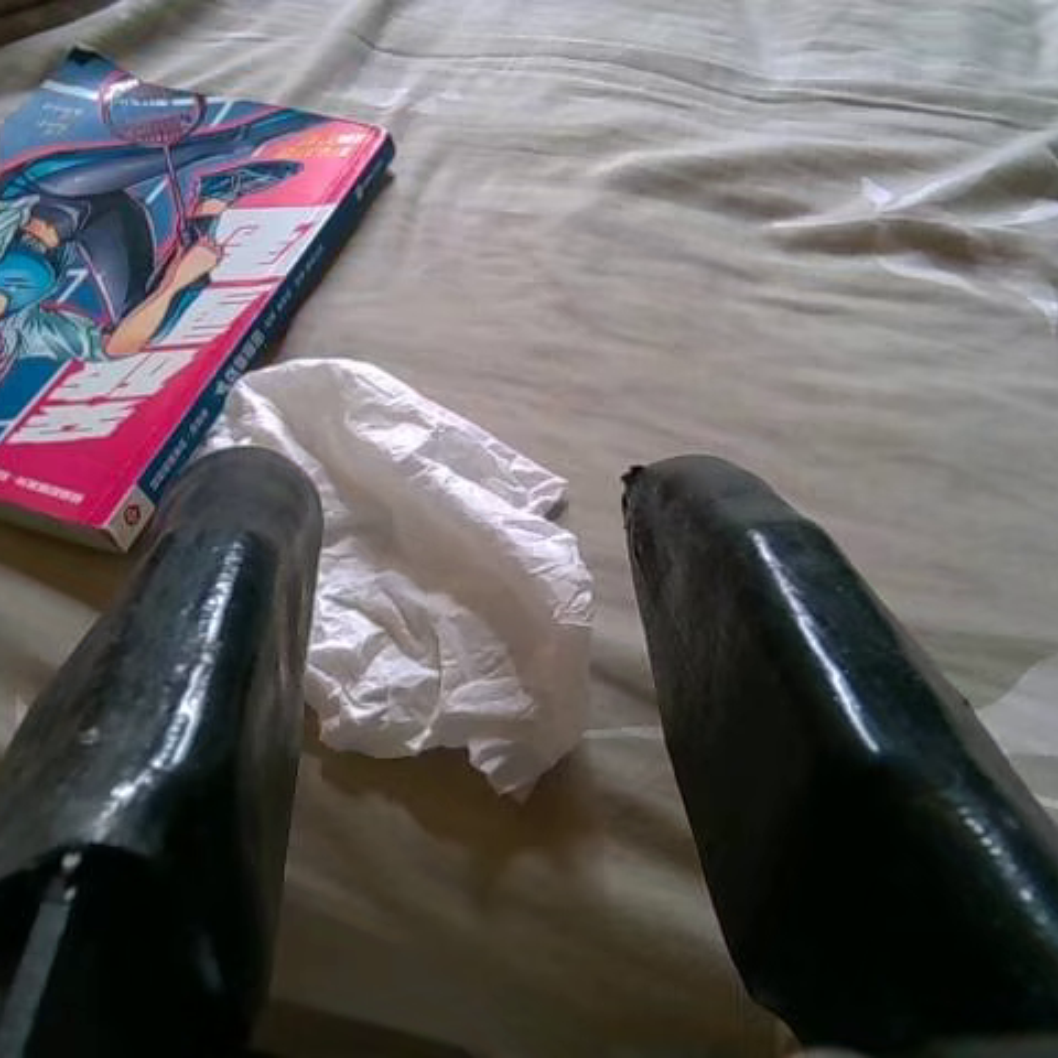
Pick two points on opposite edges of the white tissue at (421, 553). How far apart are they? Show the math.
Physical size ≈ 13.6 cm
Endpoints: (343, 359), (518, 795)
Size in the image = √((518 - 343)² + (795 - 359)²) = 470 px
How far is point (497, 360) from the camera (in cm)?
30.0
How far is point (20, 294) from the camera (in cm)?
30.6
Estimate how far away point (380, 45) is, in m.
0.413
